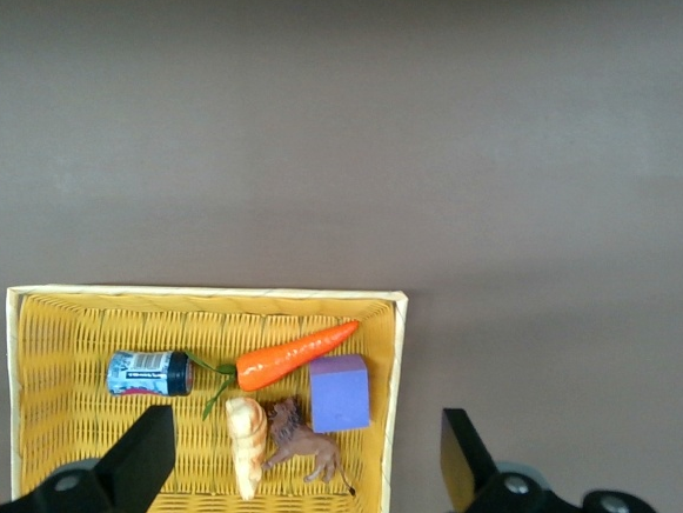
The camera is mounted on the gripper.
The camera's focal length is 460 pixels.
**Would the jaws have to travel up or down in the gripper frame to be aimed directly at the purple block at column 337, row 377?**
For pointing at the purple block at column 337, row 377, the required vertical shift in the gripper frame is down.

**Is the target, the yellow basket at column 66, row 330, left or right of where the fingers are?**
The answer is left.

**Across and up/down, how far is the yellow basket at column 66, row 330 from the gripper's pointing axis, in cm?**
The gripper should go 28.7 cm left and 6.2 cm down.

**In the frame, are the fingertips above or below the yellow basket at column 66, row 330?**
The fingertips appear below the yellow basket at column 66, row 330 in the frame.

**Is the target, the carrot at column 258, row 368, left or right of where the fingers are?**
The answer is left.

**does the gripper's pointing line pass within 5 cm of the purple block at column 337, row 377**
No

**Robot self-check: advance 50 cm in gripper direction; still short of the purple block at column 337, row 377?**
No

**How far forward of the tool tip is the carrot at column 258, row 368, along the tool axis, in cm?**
Around 31.6 cm to go.

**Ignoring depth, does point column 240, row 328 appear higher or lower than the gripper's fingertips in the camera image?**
In the camera image, point column 240, row 328 appears higher than the gripper's fingertips.

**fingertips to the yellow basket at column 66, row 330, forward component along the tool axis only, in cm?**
The yellow basket at column 66, row 330 is 32.5 cm ahead.

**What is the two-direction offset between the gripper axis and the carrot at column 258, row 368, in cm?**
The sideways and vertical offset from the gripper's axis to the carrot at column 258, row 368 is 7.7 cm left and 10.2 cm down.

